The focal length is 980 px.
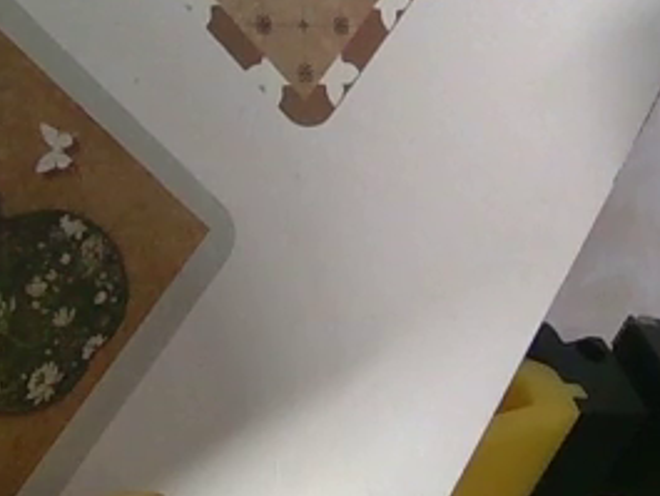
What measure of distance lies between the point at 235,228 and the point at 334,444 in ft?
0.093

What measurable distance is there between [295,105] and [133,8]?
0.021m

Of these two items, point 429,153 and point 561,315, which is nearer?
point 429,153

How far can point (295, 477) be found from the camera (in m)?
0.109

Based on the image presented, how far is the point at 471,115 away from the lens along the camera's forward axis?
12.1 cm

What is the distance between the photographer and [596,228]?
0.908 feet

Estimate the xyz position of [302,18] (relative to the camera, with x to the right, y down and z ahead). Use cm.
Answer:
(-0.3, -2.5, 10.5)

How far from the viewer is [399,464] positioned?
119 millimetres

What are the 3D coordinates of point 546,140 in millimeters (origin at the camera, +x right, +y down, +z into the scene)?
(29, -14, 130)

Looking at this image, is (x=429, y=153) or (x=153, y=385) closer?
(x=153, y=385)

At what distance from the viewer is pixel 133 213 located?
0.094 metres

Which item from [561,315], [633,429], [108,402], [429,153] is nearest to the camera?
[108,402]

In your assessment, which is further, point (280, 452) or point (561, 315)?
point (561, 315)

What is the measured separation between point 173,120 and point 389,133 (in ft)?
0.093

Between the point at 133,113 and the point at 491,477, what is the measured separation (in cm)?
10.8

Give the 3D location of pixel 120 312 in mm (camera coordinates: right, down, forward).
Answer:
(-20, 6, 94)

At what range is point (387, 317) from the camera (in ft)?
0.378

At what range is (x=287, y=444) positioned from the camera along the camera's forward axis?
10.7cm

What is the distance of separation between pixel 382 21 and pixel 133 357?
1.86 inches

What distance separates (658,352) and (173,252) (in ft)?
0.373

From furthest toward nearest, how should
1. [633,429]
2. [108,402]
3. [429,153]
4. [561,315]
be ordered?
[561,315] → [633,429] → [429,153] → [108,402]

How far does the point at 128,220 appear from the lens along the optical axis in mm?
93

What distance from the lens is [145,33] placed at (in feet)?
0.305
